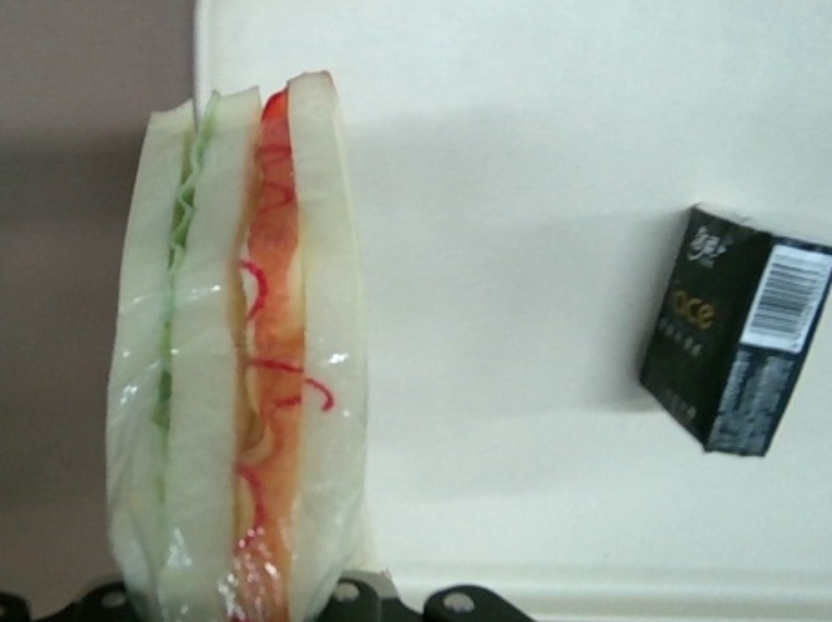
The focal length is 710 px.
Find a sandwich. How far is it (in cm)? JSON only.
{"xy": [237, 417], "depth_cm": 11.1}
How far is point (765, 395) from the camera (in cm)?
22.8
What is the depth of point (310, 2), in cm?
25.0
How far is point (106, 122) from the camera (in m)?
0.260
